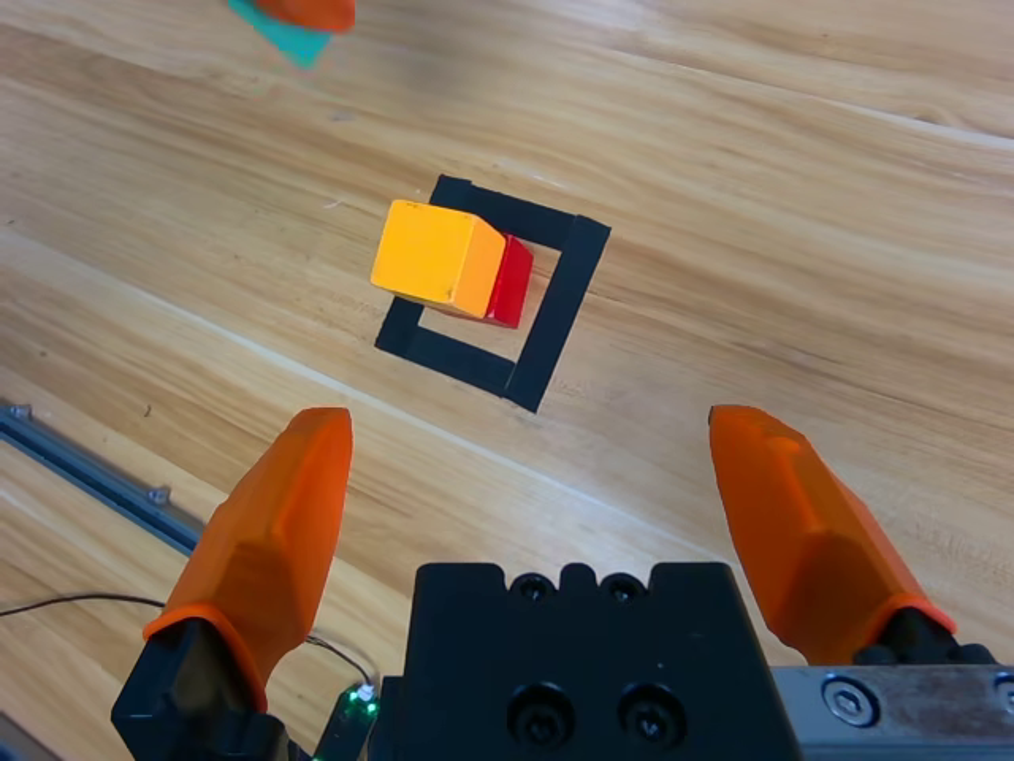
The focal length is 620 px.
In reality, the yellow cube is 5.2 centimeters wide.
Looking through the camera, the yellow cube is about 25.5 centimeters away.
